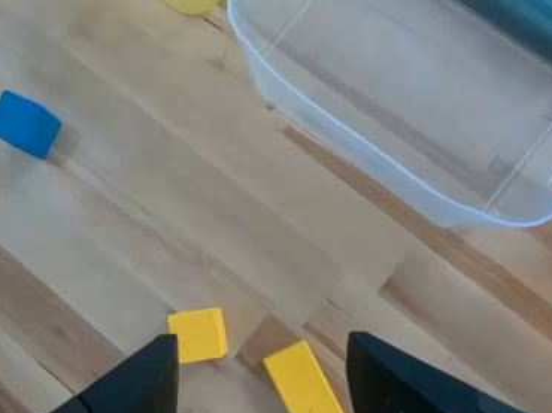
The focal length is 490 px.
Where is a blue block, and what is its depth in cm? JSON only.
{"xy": [23, 124], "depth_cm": 31.2}
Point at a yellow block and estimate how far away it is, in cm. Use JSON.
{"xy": [294, 370], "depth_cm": 29.6}
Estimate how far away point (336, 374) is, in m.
0.307
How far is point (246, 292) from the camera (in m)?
0.317
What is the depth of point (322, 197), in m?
0.317
